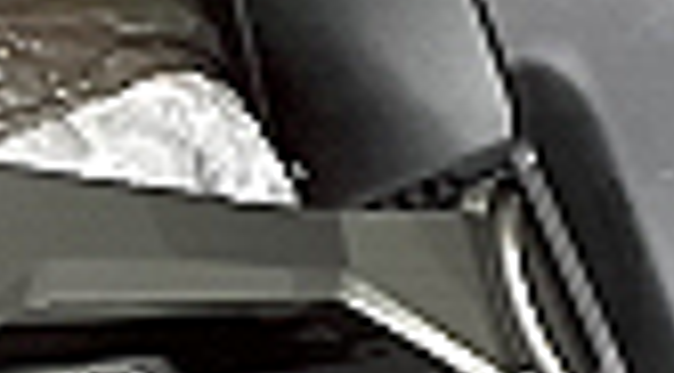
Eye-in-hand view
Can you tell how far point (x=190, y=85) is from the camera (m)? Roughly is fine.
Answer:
0.37 metres.
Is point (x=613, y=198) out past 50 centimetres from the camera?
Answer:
No.
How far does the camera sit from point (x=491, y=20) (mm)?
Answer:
396 millimetres.
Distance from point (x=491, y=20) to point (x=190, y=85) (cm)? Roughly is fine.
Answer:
16 centimetres.
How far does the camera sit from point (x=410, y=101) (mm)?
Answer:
469 millimetres.
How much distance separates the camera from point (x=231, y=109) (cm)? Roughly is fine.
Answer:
38 centimetres.
